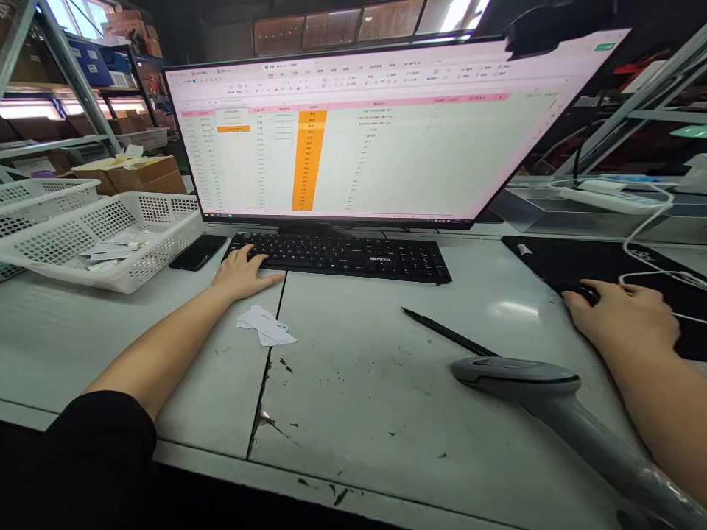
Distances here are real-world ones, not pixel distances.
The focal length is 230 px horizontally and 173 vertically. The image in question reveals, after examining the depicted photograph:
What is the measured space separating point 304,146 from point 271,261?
0.275 meters

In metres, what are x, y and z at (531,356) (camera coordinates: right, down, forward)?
(0.211, 0.157, 0.423)

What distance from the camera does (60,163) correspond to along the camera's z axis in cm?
58.7

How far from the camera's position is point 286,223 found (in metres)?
0.570

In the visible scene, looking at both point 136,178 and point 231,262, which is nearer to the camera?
point 231,262

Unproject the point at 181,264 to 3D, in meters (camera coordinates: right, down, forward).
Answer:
(-0.360, -0.001, 0.419)

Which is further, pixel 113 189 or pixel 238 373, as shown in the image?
pixel 113 189

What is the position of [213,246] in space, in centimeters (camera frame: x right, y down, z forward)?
(-32.1, -5.9, 48.8)

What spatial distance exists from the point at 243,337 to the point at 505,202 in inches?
33.59

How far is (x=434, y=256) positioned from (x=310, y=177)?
323 millimetres

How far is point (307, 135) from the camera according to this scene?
14.50 inches

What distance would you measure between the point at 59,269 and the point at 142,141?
1727 mm

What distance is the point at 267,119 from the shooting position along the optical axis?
1.099 feet

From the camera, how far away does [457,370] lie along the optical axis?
37.4cm

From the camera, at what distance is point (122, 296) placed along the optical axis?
12.53 inches

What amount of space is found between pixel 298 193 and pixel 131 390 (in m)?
0.458

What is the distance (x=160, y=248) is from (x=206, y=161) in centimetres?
23.8

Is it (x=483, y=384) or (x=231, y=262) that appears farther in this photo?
(x=231, y=262)

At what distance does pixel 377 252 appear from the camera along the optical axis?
548 millimetres

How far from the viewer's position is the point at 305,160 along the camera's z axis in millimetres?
400

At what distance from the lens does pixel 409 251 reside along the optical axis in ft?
1.861
